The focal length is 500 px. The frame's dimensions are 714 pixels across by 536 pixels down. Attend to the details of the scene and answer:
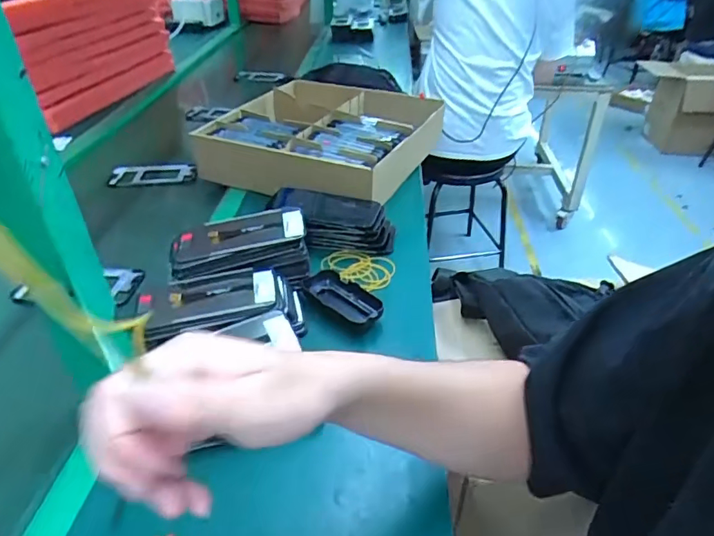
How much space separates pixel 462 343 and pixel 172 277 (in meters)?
0.377

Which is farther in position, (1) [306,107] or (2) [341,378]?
(1) [306,107]

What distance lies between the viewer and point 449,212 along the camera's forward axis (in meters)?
2.175

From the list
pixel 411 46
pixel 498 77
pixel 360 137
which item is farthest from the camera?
pixel 411 46

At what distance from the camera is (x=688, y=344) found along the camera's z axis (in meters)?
0.282

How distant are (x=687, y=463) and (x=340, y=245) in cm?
52.1

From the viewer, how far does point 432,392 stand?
33.6cm

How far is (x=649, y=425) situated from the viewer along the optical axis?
29.4cm

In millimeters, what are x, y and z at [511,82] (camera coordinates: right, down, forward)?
(487, -582, 1578)

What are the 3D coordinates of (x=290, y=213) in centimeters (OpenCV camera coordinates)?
(-8.5, -6.9, 63.8)

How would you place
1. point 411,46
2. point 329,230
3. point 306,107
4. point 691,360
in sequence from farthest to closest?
point 411,46 > point 306,107 > point 329,230 > point 691,360

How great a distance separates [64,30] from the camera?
3.586 feet

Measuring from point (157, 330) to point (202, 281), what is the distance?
0.280 feet

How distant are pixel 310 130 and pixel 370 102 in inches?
9.03

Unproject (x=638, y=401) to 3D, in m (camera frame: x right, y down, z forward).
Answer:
(0.172, 0.082, 0.307)

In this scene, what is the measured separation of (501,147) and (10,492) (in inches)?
62.00

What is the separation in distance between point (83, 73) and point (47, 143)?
108.7 centimetres

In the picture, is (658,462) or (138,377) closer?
(138,377)

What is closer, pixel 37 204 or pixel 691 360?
pixel 691 360

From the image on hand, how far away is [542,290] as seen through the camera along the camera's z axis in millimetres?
601

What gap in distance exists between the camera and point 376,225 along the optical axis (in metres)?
0.710

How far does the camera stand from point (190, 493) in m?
0.260

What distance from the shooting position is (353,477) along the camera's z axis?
439 mm
